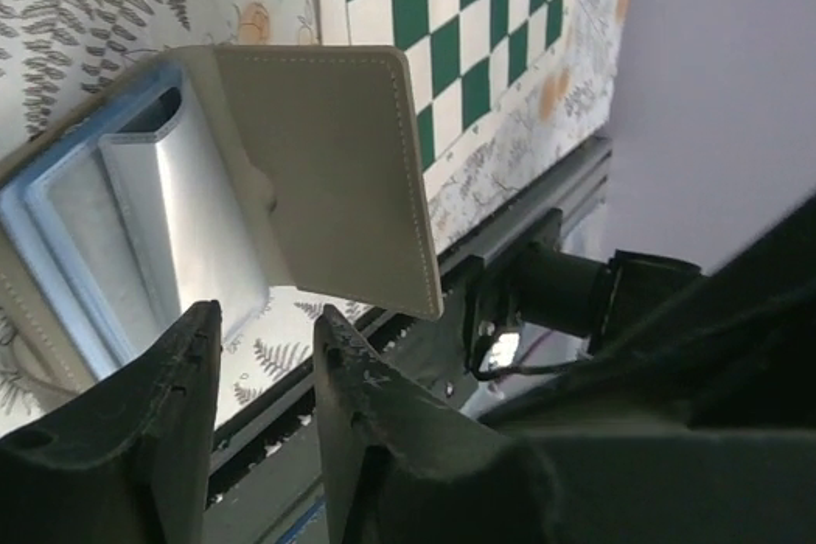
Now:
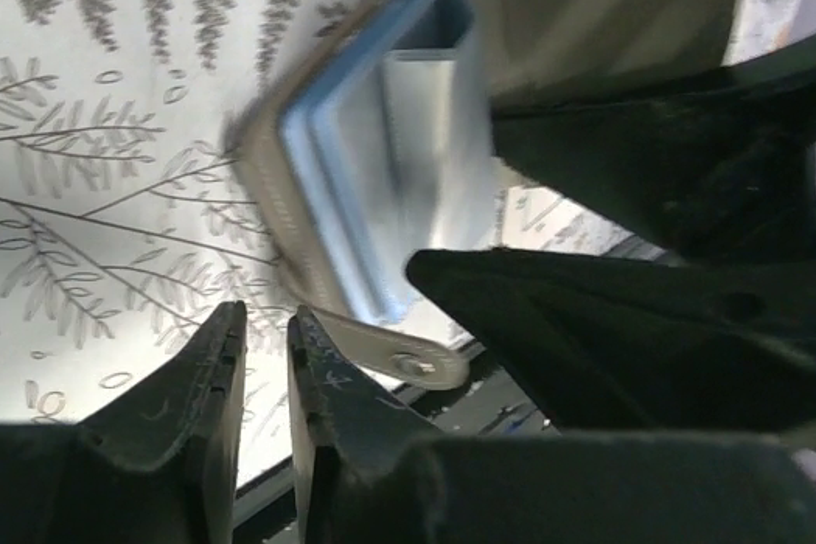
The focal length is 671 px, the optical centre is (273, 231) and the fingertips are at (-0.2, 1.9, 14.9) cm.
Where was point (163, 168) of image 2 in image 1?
out of view
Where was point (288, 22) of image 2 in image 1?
[50, 106]
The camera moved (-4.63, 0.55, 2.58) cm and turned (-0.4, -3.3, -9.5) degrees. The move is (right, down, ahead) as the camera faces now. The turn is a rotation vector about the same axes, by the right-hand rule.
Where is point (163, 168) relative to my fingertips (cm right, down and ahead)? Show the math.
Same point in image 1: out of view, so can't triangulate
Estimated depth ~ 14.6 cm
Right of the camera = (x - centre x) * depth / focal length = (163 - 273) * 14.6 / 671 = -2.4 cm
Down from the camera = (y - centre y) * depth / focal length = (168 - 231) * 14.6 / 671 = -1.4 cm
Offset = (right, down, depth) - fingertips = (-2.4, -1.4, 14.6) - (-0.2, 1.9, 14.9) = (-2.2, -3.3, -0.3) cm
Between the fingers? no
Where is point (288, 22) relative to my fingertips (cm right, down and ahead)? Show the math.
Same point in image 1: (50, 106)
Lens distortion: small
With the camera's turn undone = (50, 106) rotated by (0.4, 3.3, 9.5) degrees = (115, 72)
Disparity in x = 115 - 288 = -173 px
Pixels from centre = 115 - 273 = -158 px
Depth = (focal length * move right - pixels from centre * move ahead) / disparity = (671 * (-4.63) - (-158) * 2.58) / (-173) = (-3106.73 - (-407.64)) / (-173) = -2699.09 / (-173) = 15.6 cm
Right of the camera = (x - centre x) * depth / focal length = (288 - 273) * 15.6 / 671 = 0.3 cm
Down from the camera = (y - centre y) * depth / focal length = (22 - 231) * 15.6 / 671 = -4.9 cm
Offset = (right, down, depth) - fingertips = (0.3, -4.9, 15.6) - (-0.2, 1.9, 14.9) = (0.5, -6.8, 0.7) cm
Between the fingers? no
